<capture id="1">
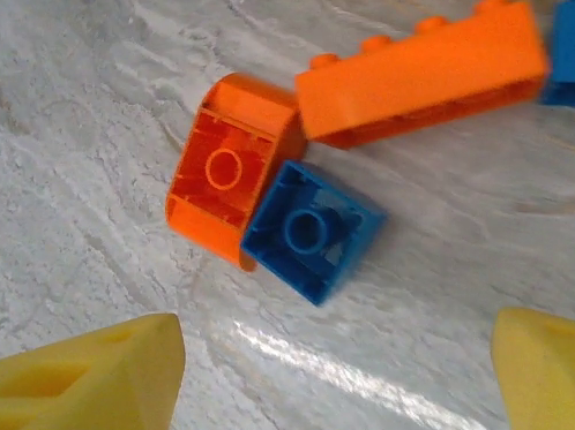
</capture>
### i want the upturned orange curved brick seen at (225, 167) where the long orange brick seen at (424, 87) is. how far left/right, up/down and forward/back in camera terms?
Right: 5.8 centimetres, up: 2.1 centimetres and back: 3.2 centimetres

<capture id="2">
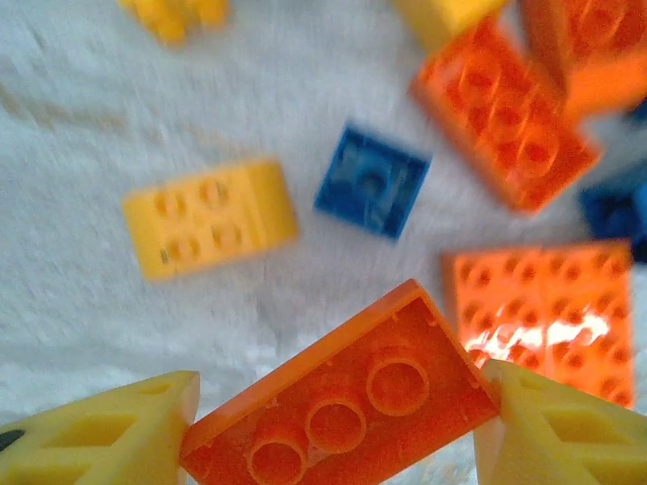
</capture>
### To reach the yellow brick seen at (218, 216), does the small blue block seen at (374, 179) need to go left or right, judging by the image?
Left

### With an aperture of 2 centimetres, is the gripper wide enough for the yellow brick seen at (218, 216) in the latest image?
No

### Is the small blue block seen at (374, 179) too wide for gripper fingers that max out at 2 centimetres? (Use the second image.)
Yes

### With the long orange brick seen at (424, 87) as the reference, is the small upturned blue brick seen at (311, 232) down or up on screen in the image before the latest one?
Down

